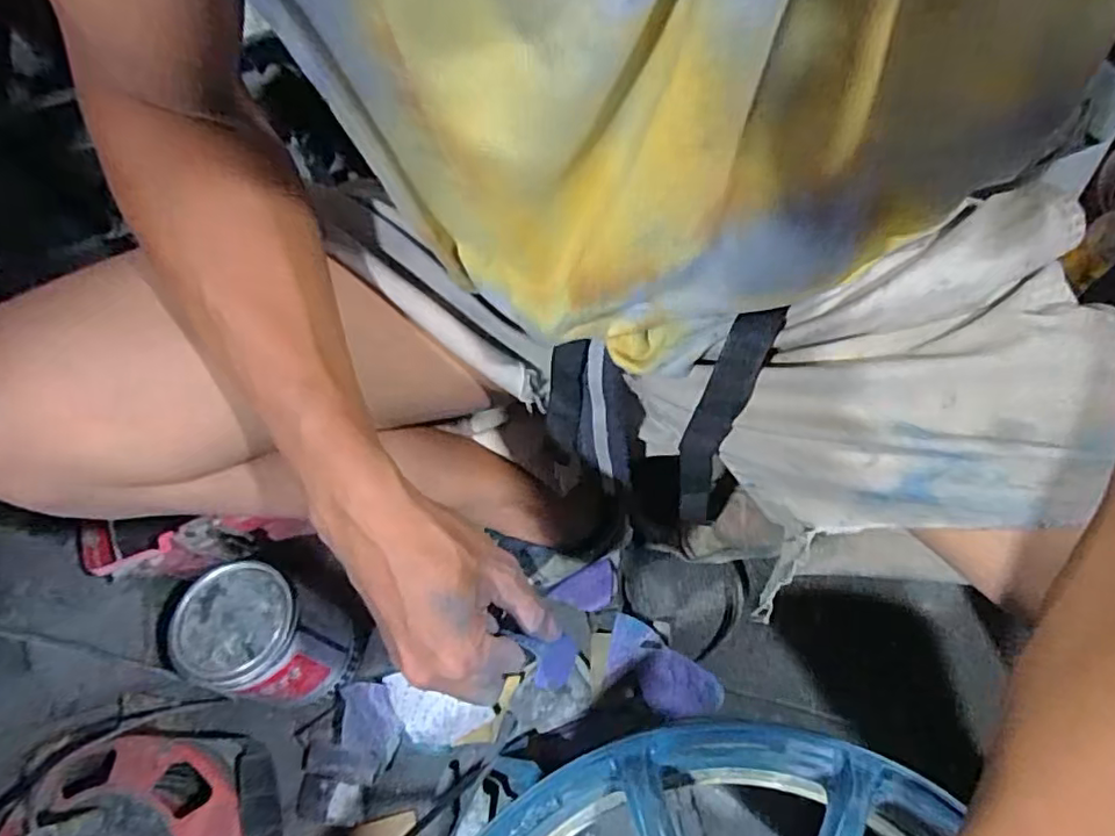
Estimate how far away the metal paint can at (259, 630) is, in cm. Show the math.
Opposite edges: (164, 633), (353, 633)
Physical span ≈ 16.8 cm
Span in pixels = 353 - 164 = 189 px
Focal length ≈ 670 px
Depth = focal length × physical span / span in pixels = 670 × 16.8 / 189 = 59.6 cm
